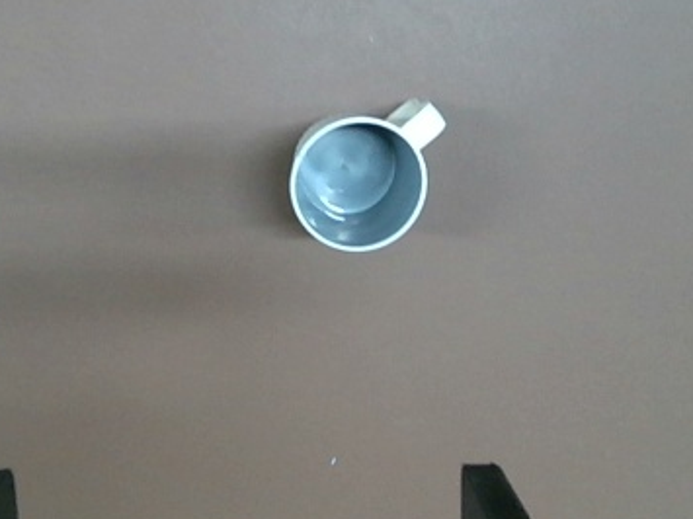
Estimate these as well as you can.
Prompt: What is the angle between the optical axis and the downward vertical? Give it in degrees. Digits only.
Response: 15

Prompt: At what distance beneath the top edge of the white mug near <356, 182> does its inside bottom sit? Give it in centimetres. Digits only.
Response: 6.7

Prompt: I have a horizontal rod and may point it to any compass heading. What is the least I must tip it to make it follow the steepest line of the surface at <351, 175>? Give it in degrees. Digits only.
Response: 4

